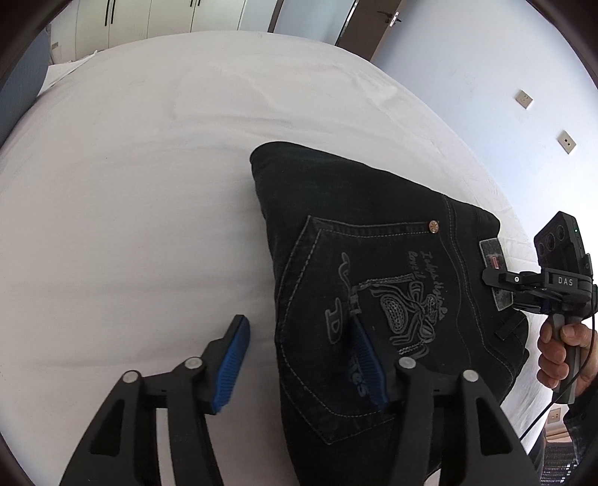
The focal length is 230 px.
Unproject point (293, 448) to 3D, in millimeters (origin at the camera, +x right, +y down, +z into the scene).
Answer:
(-4, 111, 98)

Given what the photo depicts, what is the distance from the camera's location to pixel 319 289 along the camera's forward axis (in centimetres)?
13.0

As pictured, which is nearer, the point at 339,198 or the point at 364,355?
the point at 364,355

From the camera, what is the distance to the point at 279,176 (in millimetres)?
167

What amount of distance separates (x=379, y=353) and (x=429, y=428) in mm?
48

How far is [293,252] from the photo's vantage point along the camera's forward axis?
0.134 metres

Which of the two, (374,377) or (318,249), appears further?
(318,249)

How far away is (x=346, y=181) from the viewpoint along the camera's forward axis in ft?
0.602

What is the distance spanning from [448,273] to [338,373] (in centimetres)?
14.9

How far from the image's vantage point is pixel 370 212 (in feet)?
0.590

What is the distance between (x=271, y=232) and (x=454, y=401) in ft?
0.456

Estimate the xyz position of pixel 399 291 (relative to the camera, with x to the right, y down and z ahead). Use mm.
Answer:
(77, 27, 164)

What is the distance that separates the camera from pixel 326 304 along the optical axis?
0.418 feet

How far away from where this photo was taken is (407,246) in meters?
0.183

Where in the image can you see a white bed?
(130,186)

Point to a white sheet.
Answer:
(149,186)

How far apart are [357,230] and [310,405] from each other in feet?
0.403

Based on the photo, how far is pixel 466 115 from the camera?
0.996m

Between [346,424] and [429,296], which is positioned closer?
[346,424]
